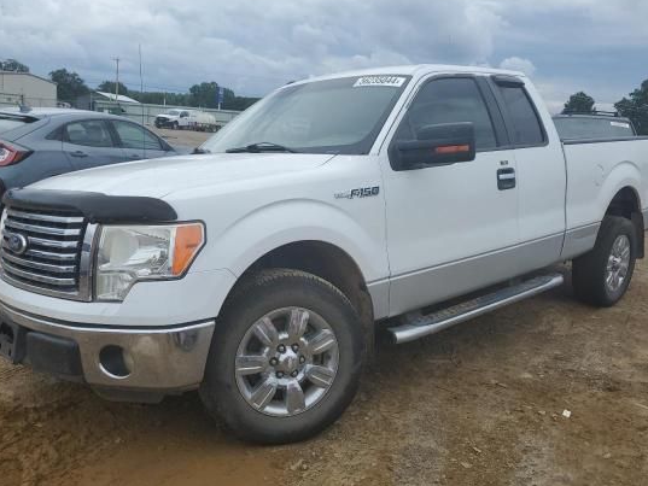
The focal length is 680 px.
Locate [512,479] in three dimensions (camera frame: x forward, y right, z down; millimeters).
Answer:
(3129, 859, 1080)

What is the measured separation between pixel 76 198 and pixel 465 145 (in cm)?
200

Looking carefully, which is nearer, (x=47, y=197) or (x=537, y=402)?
(x=47, y=197)

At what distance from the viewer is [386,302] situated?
374cm

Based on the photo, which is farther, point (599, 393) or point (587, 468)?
point (599, 393)

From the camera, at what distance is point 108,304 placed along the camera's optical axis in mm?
2817

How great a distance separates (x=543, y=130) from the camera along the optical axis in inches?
200

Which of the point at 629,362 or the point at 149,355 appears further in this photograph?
the point at 629,362

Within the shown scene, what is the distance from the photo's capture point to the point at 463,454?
3342mm

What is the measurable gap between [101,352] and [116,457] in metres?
0.65

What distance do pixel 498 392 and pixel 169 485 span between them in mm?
2088

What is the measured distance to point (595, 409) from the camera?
3937 millimetres

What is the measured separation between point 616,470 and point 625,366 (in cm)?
161

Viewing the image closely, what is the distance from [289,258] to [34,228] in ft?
4.07

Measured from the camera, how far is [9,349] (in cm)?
309

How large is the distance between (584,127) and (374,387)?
3.70 meters

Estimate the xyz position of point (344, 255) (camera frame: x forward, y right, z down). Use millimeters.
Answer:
(3502, 105, 62)

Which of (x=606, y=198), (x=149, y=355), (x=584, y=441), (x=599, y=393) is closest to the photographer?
(x=149, y=355)

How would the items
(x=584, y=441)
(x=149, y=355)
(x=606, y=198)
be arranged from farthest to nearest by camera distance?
(x=606, y=198)
(x=584, y=441)
(x=149, y=355)

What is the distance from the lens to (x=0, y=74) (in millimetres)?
66821

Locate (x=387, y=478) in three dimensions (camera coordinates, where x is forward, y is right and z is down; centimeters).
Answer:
(308, 29, 106)

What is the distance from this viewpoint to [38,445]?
323 centimetres

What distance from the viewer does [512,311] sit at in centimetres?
591
